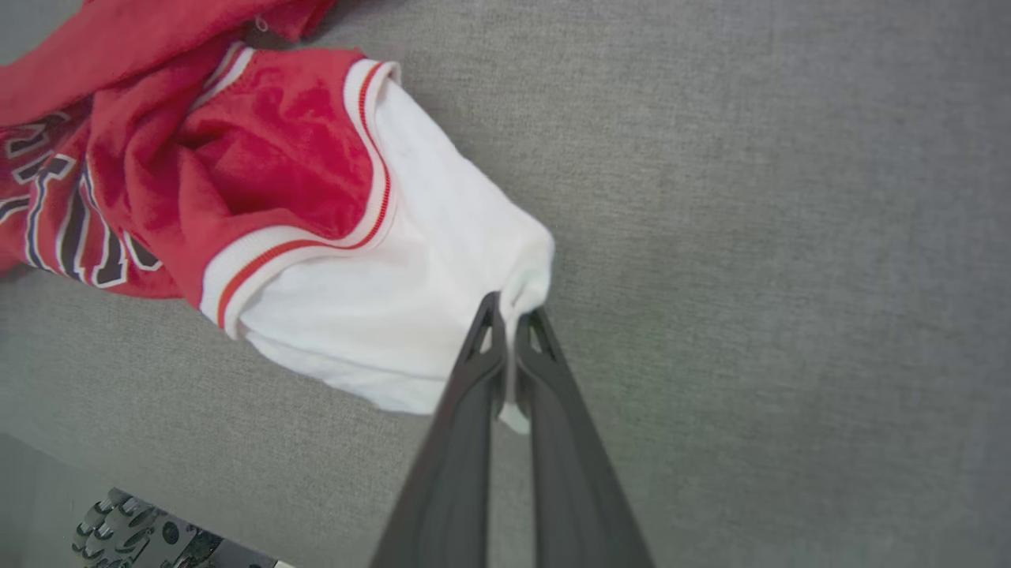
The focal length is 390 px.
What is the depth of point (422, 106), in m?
0.157
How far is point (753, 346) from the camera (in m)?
0.132
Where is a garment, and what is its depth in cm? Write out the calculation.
Pixel: (240, 180)
Edge pixels: (221, 327), (321, 50)
Size in the image = √((321 - 221)² + (327 - 50)²) = 294 px
True size ≈ 10.7 cm
Distance = focal length · true size / size in the image = 390 · 10.7 / 294 = 14.2 cm
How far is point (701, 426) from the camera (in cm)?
13.5
